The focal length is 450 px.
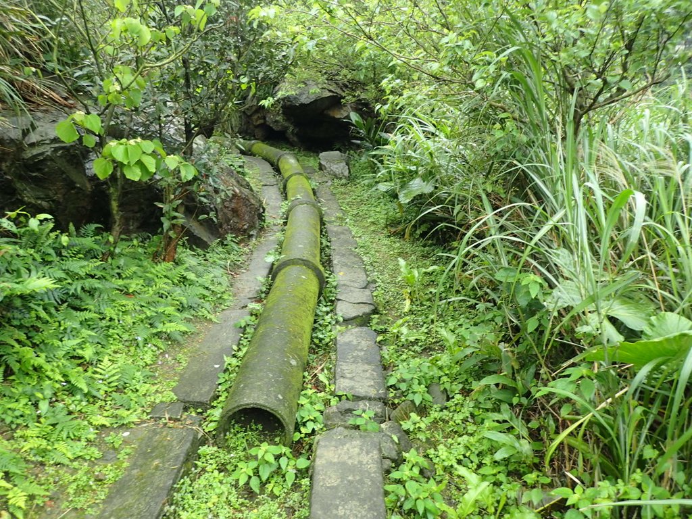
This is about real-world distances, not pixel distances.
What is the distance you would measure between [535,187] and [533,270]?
2.26 feet

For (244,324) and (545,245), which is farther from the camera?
(244,324)

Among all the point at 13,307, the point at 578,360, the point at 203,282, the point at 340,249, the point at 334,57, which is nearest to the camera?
the point at 578,360

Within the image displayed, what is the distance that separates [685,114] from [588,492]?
281 cm

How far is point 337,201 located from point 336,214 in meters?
0.56

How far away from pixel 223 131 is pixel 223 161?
440 mm

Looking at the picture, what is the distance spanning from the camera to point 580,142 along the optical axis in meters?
2.80

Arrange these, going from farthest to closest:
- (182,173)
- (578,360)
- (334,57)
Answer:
(334,57), (182,173), (578,360)

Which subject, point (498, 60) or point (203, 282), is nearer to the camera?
point (498, 60)

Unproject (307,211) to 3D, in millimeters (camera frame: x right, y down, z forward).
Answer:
(-416, -527, 4938)

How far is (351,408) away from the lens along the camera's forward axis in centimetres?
255

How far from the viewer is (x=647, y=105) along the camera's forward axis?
137 inches

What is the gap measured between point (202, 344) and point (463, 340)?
1.74m

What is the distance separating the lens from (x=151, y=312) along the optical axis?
3.04m

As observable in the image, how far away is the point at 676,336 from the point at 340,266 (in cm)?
296

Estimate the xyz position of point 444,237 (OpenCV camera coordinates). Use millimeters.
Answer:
(960, -215, 4426)

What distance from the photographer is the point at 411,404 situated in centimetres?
256

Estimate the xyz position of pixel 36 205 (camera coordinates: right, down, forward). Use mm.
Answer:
(-2060, -363, 3020)

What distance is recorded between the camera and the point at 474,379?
2.61 meters

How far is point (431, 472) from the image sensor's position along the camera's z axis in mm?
2164

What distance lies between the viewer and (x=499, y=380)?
7.75 feet

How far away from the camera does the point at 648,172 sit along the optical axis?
2525 millimetres

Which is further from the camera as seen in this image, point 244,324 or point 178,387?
point 244,324
